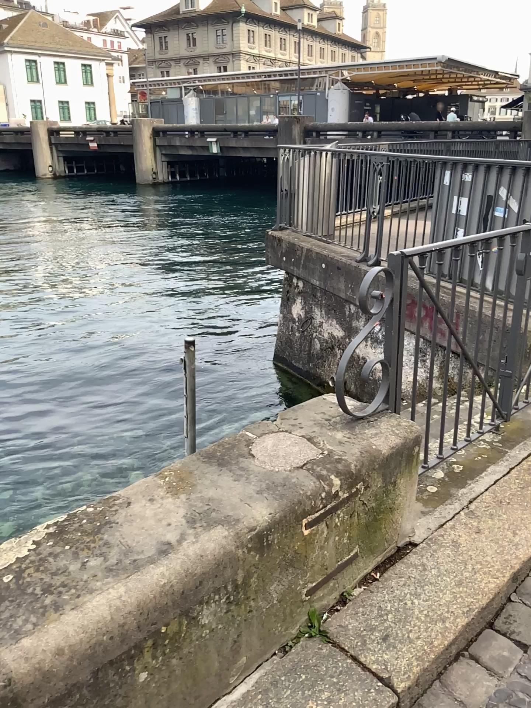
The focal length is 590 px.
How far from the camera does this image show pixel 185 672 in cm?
147

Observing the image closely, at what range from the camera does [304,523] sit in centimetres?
170

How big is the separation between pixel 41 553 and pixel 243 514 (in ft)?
1.67

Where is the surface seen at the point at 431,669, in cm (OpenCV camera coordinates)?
(49, 95, 173)

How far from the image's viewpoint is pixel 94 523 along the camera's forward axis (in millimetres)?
1531

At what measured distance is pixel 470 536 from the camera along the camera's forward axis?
7.20 feet

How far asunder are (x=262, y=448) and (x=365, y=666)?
0.69 m

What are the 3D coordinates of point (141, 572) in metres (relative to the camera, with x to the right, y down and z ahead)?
(-0.28, 0.52, 1.36)

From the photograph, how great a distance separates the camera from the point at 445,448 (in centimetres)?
279

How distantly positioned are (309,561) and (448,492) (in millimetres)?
944

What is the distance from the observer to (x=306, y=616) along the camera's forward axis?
1.79 meters

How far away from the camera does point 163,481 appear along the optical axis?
1.71 meters

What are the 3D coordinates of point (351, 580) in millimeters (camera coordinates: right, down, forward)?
(288, 777, 1955)

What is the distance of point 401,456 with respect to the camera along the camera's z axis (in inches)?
80.0

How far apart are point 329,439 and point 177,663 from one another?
2.69ft

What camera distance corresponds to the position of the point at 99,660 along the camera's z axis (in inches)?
49.3

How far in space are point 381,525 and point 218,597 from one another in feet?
2.53
